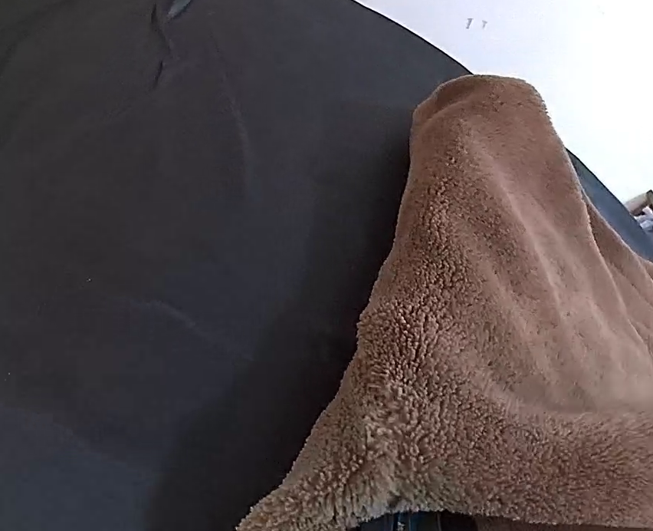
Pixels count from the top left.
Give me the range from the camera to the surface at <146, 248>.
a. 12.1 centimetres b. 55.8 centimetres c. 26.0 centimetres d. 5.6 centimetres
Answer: a
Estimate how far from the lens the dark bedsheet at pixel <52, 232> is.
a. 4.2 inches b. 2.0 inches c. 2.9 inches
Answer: a
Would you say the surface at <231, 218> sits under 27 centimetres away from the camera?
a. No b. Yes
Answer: b
